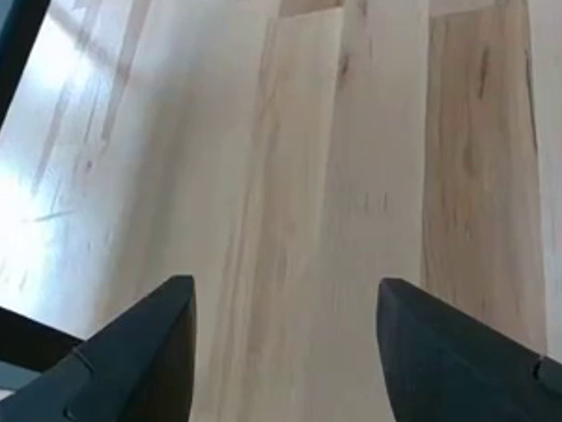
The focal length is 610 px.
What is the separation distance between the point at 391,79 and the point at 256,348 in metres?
0.14

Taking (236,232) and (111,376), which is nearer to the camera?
(111,376)

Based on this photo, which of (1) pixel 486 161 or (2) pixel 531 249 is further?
(1) pixel 486 161

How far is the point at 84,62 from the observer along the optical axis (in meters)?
0.39

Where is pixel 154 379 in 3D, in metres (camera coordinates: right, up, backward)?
(-0.015, -0.020, -0.071)

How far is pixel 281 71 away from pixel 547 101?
13.0 cm

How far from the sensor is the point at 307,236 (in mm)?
267

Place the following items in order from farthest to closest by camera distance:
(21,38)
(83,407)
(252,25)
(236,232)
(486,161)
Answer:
(252,25)
(236,232)
(486,161)
(21,38)
(83,407)

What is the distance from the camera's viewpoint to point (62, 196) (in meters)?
0.34

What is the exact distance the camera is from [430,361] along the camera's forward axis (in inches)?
3.41

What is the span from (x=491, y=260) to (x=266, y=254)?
9.4 cm

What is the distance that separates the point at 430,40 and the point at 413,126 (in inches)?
1.92

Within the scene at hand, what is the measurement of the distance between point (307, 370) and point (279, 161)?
10.2 centimetres

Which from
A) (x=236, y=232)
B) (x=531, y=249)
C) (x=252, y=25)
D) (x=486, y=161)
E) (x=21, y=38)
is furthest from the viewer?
(x=252, y=25)

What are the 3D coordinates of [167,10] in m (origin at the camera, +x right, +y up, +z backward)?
(-0.073, 0.127, -0.379)

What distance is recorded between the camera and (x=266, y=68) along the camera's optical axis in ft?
1.06

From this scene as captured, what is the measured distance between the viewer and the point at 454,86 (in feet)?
0.90

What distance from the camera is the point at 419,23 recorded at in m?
0.30

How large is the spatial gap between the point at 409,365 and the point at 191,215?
21.4 cm

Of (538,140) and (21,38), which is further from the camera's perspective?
(538,140)

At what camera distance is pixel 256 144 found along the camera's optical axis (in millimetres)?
302

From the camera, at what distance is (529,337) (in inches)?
8.46

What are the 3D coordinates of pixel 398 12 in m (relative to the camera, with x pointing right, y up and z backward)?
(0.058, 0.099, -0.306)
